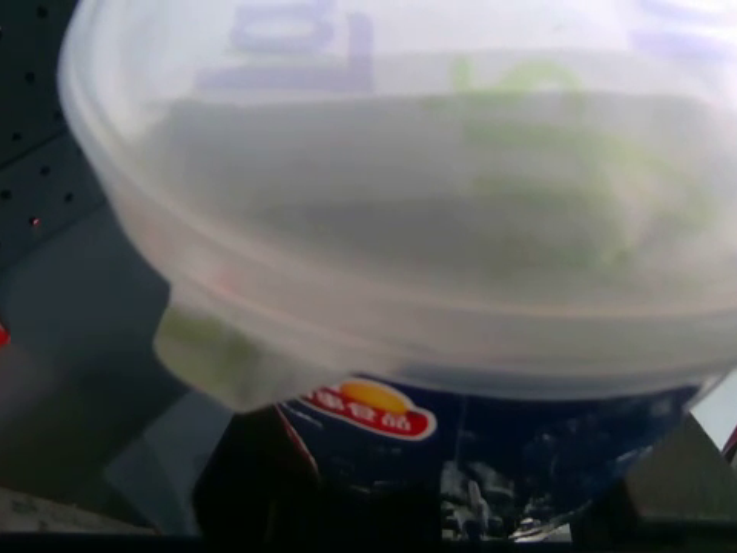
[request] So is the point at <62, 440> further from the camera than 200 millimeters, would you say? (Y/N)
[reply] Y.
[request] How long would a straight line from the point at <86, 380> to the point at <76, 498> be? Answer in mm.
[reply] Approximately 61 millimeters.
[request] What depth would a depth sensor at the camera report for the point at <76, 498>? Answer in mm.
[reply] 253 millimeters or so.
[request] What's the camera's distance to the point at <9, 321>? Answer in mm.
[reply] The point at <9, 321> sits about 310 millimeters away.
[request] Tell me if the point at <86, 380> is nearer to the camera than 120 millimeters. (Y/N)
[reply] N.
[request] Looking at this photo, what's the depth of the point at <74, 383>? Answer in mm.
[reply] Looks like 285 millimeters.
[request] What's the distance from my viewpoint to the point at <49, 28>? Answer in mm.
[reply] 286 millimeters, roughly.
